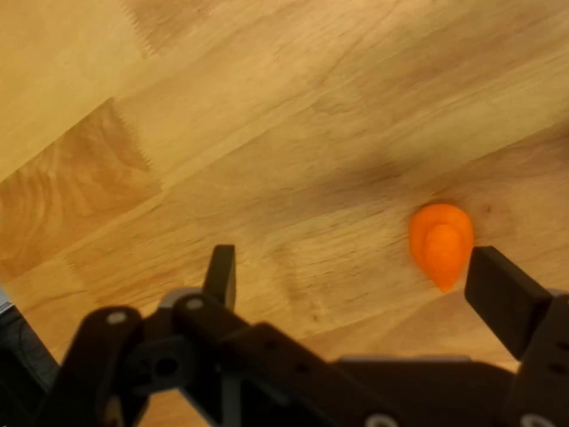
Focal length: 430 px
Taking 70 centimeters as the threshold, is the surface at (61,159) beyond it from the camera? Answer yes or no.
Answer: No
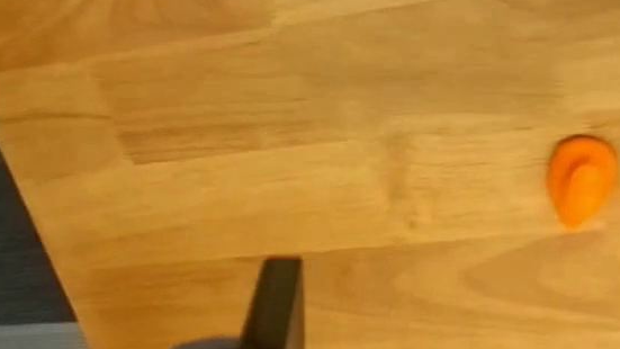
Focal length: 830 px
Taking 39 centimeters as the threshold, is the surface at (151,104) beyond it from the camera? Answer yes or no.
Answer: Yes
